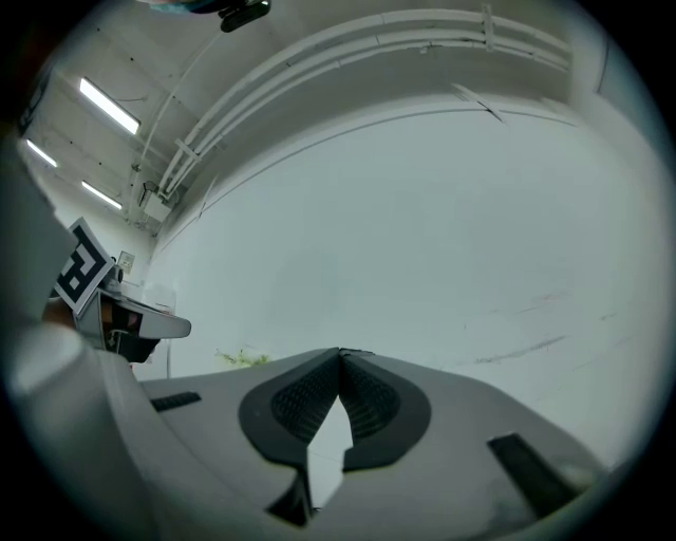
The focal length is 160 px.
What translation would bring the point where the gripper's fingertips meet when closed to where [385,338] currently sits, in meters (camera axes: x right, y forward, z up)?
(0.127, 0.288, -0.130)

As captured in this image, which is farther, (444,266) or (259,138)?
(259,138)

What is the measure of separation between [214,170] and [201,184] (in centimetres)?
44.7

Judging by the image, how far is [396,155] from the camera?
0.608 meters

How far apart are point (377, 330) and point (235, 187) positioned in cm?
157.6

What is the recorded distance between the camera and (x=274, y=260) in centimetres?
64.8

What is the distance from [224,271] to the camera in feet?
2.570

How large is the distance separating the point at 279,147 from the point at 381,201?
1.273 meters

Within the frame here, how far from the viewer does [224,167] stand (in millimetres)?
1748

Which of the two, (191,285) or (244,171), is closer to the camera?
(191,285)

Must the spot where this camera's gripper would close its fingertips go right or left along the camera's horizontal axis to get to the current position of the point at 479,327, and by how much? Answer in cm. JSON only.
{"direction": "right", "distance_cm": 35.5}

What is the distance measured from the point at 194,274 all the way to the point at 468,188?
5.409ft

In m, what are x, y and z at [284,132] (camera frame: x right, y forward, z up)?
(-0.572, 1.313, 1.428)

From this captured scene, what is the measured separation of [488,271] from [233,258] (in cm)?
108.0

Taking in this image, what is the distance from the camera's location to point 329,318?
473 mm

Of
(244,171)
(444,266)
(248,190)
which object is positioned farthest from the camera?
(244,171)

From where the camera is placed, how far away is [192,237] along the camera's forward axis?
125.6cm

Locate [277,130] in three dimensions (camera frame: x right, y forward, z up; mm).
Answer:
(-727, 1446, 1627)

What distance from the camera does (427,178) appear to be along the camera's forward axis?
1.679ft

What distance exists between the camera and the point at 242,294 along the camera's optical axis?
658mm

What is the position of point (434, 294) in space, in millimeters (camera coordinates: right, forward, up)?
(251, 384, -65)

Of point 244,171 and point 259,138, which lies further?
point 259,138

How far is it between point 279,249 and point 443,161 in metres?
0.785

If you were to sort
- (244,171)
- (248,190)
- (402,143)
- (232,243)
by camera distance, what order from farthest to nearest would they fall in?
(244,171) → (248,190) → (232,243) → (402,143)

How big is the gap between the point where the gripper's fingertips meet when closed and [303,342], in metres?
0.422

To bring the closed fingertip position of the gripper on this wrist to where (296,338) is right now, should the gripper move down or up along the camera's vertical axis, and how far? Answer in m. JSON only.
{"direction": "down", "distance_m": 0.172}

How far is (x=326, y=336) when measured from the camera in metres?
0.456
